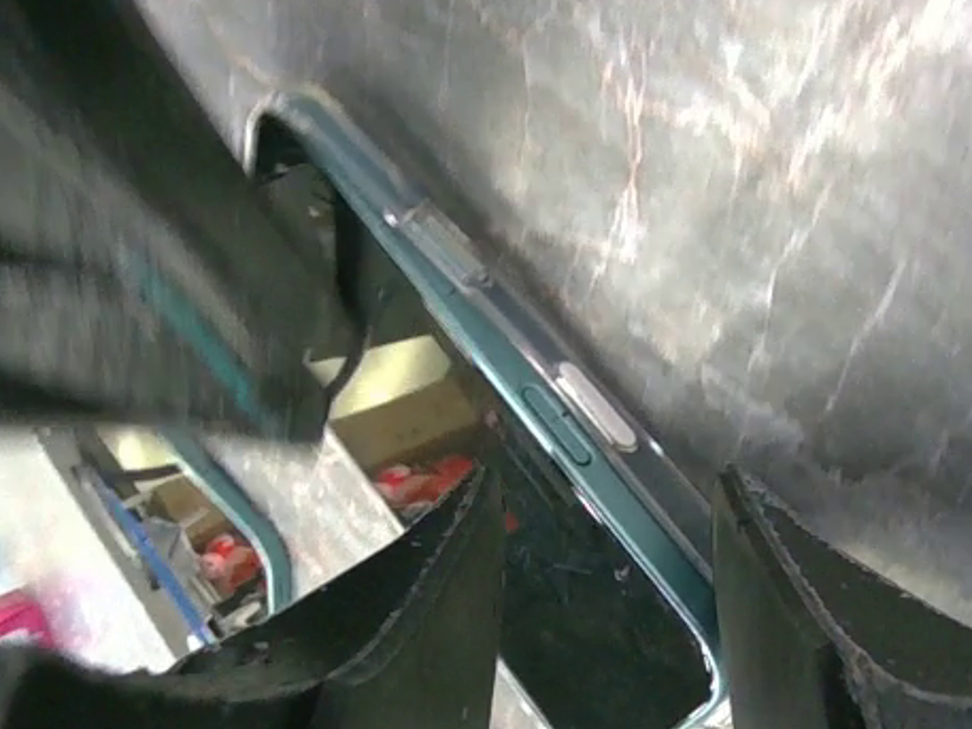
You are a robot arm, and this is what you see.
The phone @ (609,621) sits 1.4 inches from the gripper's fingertips.
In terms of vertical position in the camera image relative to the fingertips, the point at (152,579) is further down.
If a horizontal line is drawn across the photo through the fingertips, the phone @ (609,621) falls below it.
